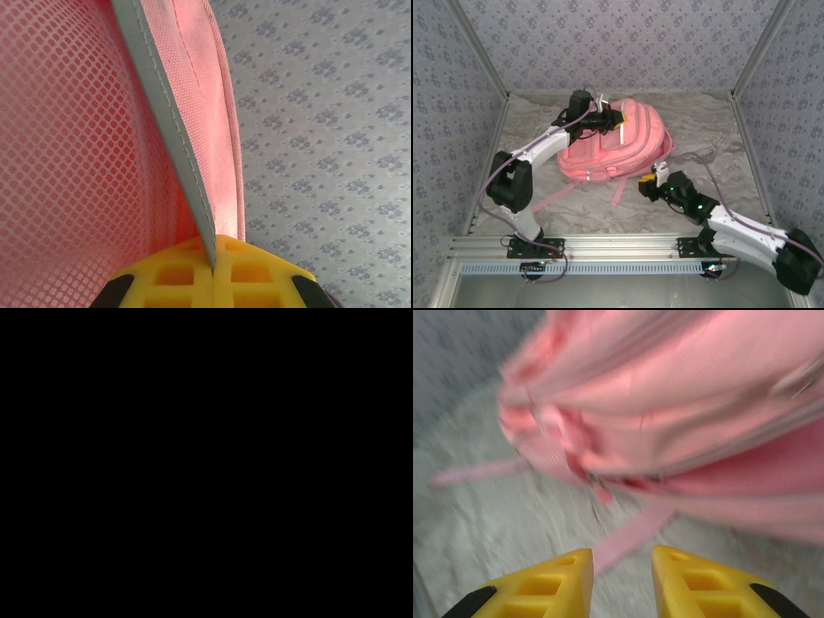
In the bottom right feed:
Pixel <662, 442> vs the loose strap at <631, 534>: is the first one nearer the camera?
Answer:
yes
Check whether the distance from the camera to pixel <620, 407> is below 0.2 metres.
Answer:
yes
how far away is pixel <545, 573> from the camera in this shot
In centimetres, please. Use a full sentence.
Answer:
From the lens, pixel <545, 573> is about 7.2 centimetres away.
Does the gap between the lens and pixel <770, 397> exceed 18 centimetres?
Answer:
no
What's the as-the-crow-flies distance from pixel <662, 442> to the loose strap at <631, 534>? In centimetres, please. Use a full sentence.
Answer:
A straight line from pixel <662, 442> to the loose strap at <631, 534> would be 13.2 centimetres long.
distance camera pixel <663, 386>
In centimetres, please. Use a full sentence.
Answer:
The z-distance from the camera to pixel <663, 386> is 11.0 centimetres.
